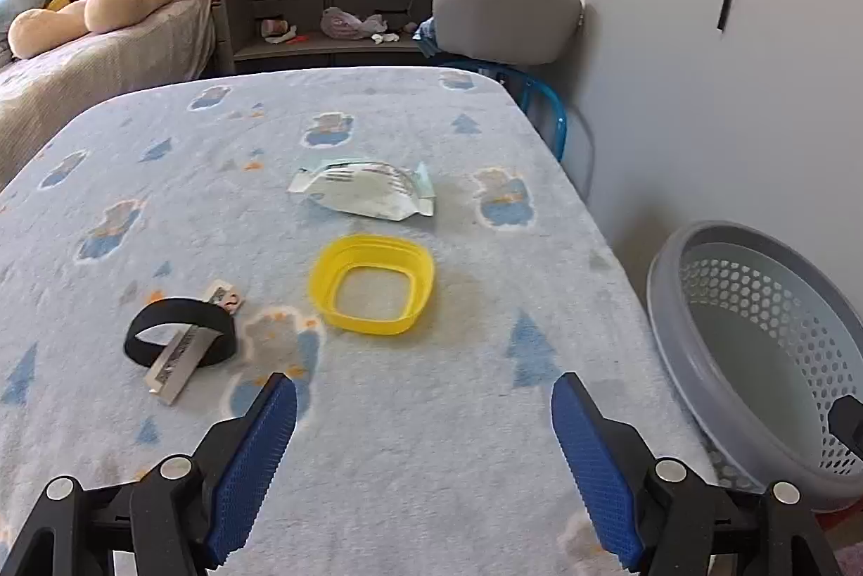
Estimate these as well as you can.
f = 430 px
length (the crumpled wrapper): 4.4 inches
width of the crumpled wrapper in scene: 1.7 inches
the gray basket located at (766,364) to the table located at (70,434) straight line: 23.4 inches
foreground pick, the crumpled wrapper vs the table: the table
